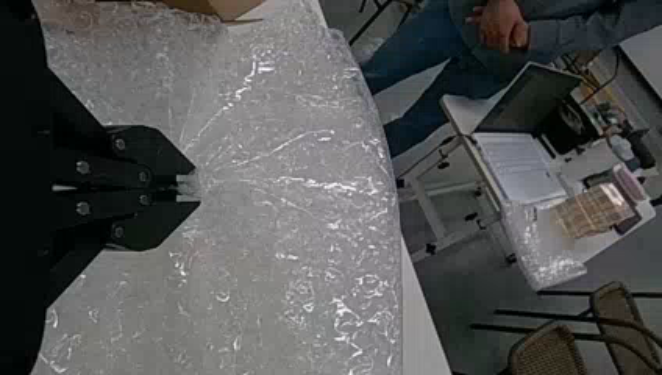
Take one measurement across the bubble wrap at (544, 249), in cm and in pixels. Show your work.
True size ≈ 20.9 cm
Opposite edges: (521, 204), (560, 281)
Size in pixels = √((560 − 521)² + (281 − 204)²) = 86 px
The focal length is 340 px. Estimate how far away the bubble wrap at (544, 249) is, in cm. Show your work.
Depth = focal length × true size ÷ size in pixels = 340 × 20.9 ÷ 86 = 82.6 cm
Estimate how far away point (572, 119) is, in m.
1.217
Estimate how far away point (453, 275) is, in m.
1.750
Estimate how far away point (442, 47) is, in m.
1.043
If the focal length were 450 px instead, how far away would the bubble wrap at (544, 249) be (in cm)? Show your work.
Depth = focal length × true size ÷ size in pixels = 450 × 20.9 ÷ 86 = 109.4 cm
